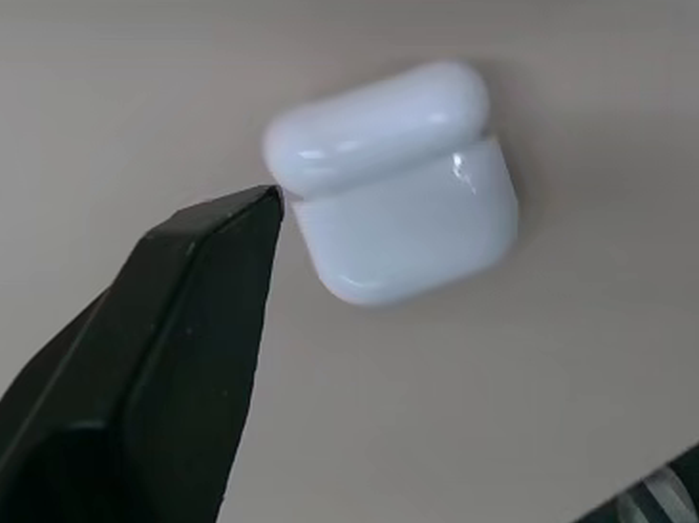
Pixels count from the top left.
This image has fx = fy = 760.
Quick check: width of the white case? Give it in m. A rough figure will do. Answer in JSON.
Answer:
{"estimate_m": 0.05}
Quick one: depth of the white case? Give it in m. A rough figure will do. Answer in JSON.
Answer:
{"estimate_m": 0.17}
